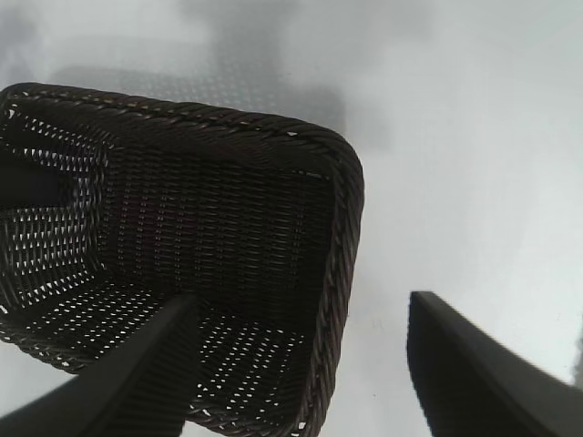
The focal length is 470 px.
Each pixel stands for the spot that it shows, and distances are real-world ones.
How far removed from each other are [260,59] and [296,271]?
170 mm

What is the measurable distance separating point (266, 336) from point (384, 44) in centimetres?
24.1

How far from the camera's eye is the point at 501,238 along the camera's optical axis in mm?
342

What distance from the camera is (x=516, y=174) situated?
0.338 meters

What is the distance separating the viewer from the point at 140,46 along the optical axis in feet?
1.303

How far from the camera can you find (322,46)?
1.211ft

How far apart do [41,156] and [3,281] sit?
0.096 meters

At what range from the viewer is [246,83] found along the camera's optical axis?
0.374 metres

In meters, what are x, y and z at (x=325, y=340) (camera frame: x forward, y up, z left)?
(0.249, -0.071, -0.017)

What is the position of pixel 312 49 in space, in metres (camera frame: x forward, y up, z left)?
(0.370, 0.125, -0.015)

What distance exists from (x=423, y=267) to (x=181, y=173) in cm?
20.6

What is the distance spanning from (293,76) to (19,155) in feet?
0.689

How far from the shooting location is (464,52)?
13.65 inches

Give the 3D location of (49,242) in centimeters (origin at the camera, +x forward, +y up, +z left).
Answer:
(37.4, -2.7, 19.4)

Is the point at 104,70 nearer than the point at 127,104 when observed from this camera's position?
No

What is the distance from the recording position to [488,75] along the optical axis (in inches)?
13.48

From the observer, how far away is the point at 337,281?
0.831 feet

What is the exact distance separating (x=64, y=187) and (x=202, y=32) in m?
0.169

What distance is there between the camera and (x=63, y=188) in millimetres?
380
